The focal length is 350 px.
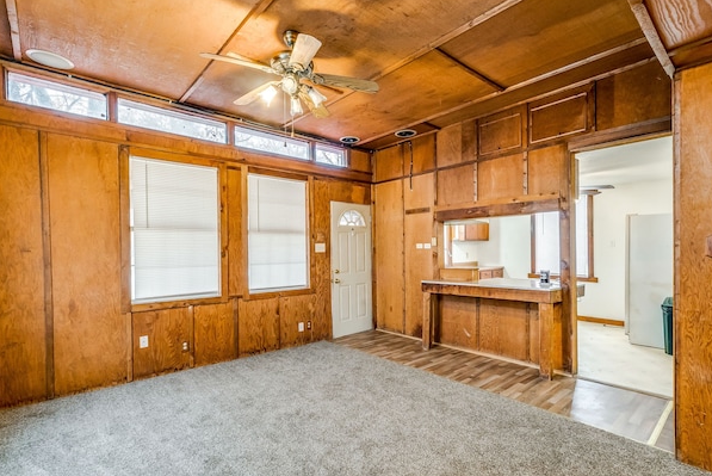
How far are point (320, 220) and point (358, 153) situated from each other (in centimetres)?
141

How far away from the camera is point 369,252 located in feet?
20.0

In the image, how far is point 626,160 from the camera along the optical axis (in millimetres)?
4592

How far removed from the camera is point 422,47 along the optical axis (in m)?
3.01

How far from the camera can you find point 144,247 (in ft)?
13.1

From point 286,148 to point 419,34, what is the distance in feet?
9.40

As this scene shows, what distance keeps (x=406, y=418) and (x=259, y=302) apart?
266 centimetres

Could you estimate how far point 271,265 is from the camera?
499cm

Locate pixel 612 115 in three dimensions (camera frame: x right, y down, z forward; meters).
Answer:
(2.57, -1.23, 3.49)

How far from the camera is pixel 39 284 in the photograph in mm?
3408

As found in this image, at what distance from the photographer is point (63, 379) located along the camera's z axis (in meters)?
3.50

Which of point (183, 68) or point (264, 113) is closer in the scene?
point (183, 68)

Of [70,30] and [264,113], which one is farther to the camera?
[264,113]

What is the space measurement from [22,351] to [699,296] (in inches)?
213

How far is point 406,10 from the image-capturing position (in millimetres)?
2552

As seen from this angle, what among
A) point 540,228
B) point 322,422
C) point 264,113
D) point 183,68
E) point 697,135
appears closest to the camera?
point 697,135

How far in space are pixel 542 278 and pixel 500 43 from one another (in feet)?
8.95

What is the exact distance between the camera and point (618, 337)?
5.33 metres

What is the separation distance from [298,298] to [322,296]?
417 millimetres

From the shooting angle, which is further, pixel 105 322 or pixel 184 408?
pixel 105 322

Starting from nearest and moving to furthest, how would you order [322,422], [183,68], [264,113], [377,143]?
[322,422], [183,68], [264,113], [377,143]

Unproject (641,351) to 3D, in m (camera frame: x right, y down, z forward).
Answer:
(3.82, 1.52, 4.60)

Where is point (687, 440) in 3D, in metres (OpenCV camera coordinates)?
(2.13, 1.30, 2.19)
